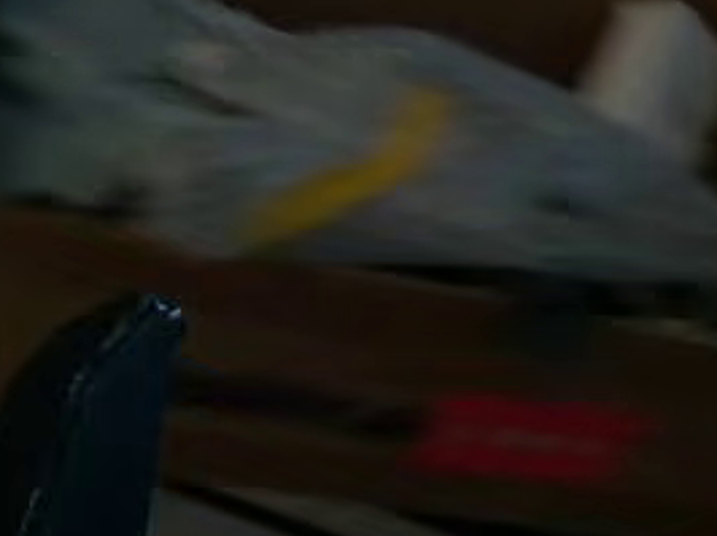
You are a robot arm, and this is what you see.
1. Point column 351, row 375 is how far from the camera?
49.7 centimeters from the camera.
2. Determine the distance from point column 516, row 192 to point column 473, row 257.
Approximately 3.6 centimeters.
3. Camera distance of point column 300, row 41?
Estimated at 51.3 centimeters.
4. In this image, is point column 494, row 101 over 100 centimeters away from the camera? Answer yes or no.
No
